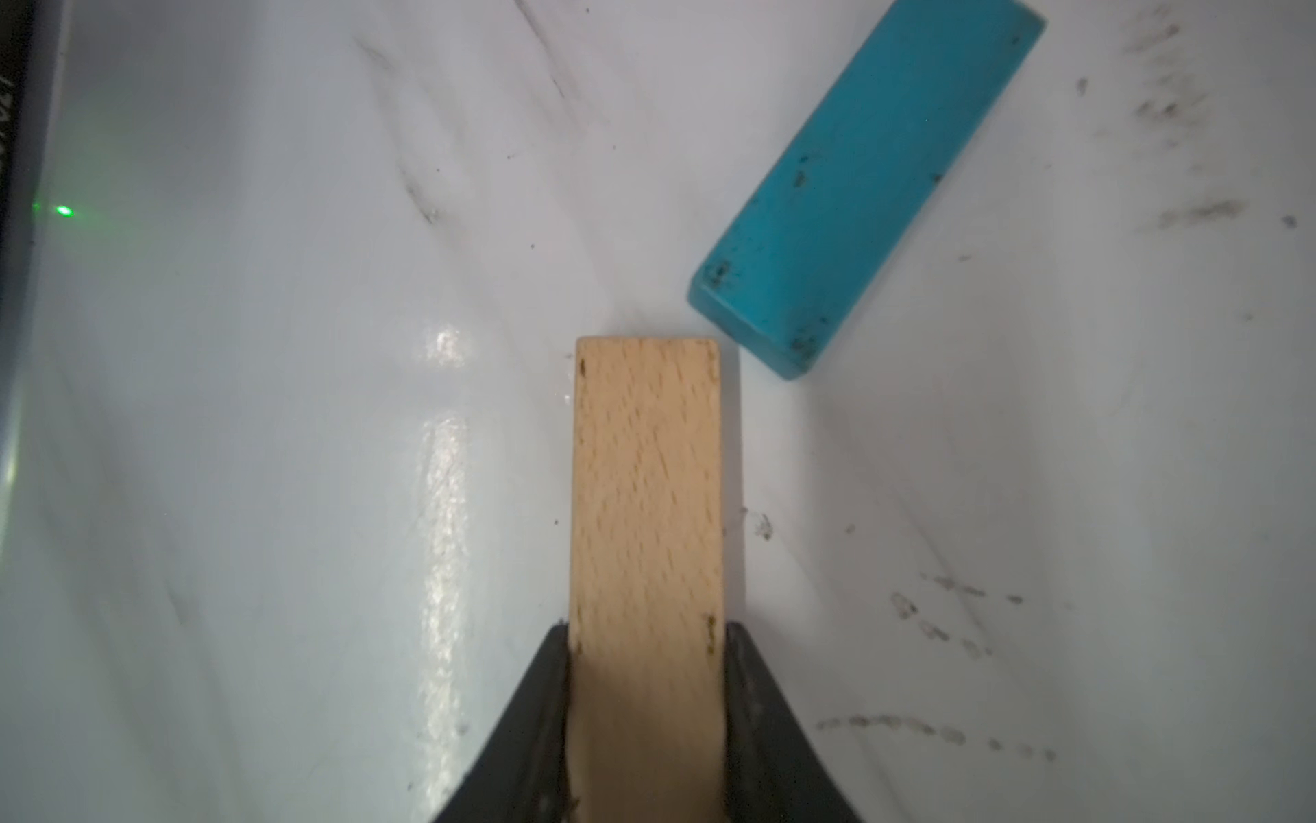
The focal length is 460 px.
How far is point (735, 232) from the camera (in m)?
0.091
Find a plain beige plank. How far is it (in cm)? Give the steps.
Pixel: (646, 715)
Edge pixels: (571, 580), (722, 580)
Apparent span = 722 - 571 = 151 px
Actual span ≈ 2.7 cm
Depth = focal length × actual span / apparent span = 460 × 2.7 / 151 = 8.2 cm
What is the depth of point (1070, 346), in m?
0.103
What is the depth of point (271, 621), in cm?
9.6
